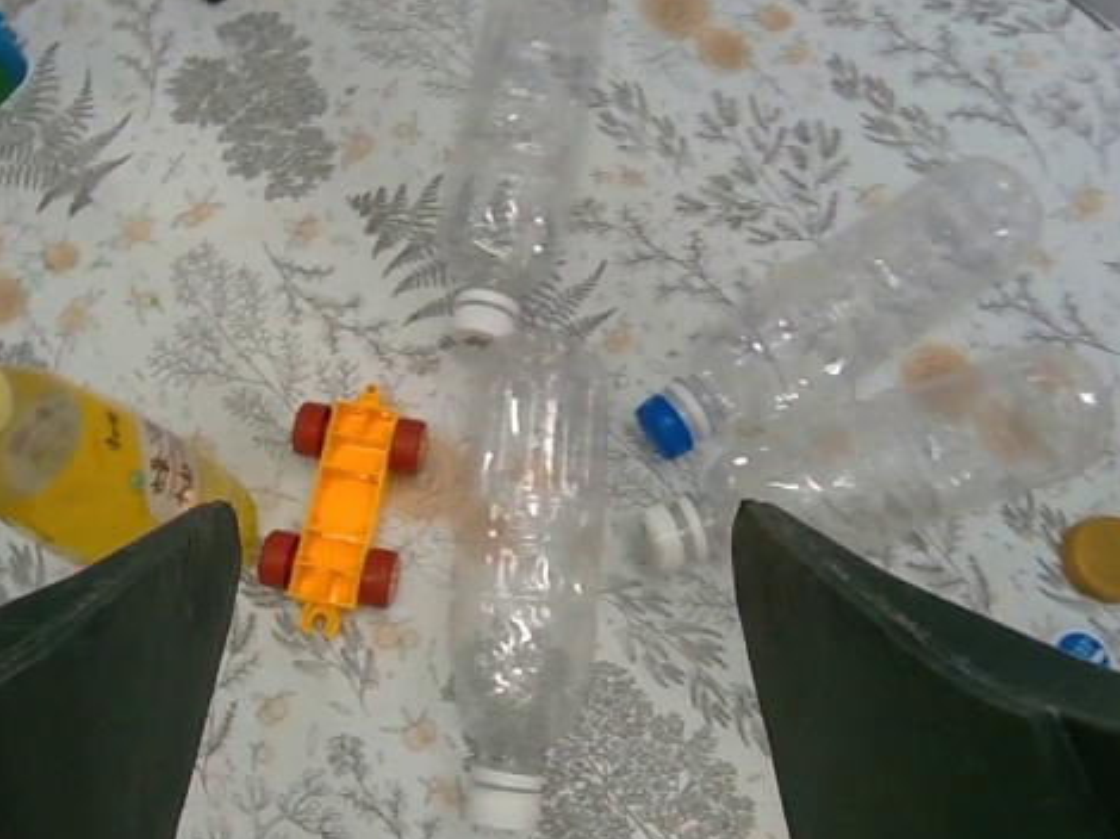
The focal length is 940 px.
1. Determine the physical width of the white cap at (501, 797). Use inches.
1.1
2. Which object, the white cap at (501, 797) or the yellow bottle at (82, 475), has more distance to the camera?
white cap
